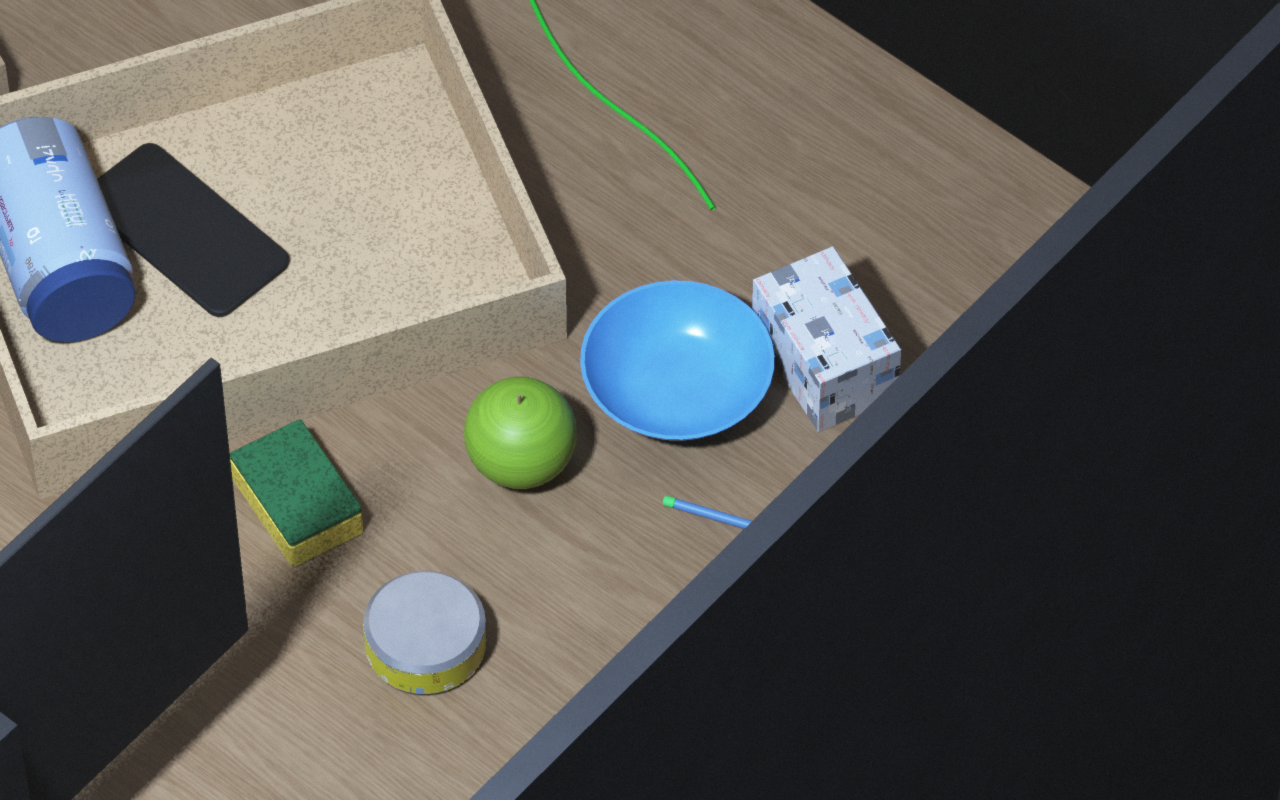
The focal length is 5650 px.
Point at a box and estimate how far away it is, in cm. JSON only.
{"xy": [826, 337], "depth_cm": 402.6}
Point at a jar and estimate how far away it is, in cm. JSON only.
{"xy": [59, 233], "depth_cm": 404.7}
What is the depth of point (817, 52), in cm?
425.3
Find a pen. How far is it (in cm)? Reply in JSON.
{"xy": [706, 512], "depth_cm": 400.8}
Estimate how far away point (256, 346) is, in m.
4.095
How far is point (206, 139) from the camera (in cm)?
420.2
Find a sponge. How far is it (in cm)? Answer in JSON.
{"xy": [296, 492], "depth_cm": 398.6}
